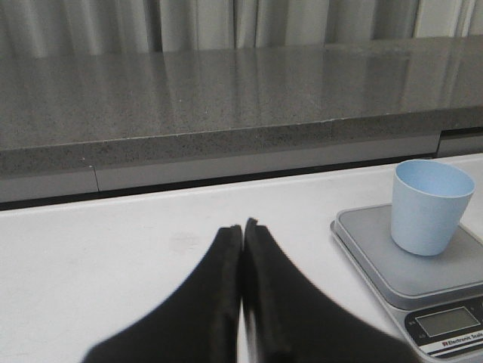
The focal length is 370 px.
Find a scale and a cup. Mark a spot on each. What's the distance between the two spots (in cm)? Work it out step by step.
Scale: at (432, 295), depth ≈ 35.5 cm
Cup: at (418, 206), depth ≈ 36.8 cm
Difference in the image plane ≈ 8.4 cm
Depth difference = 36.8 − 35.5 = 1.3 cm
Total distance = √(difference in the image plane² + depth difference²) = √(8.4² + 1.3²) = 8.5 cm
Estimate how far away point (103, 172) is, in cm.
56.7
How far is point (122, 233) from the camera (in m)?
0.502
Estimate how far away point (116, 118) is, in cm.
60.8
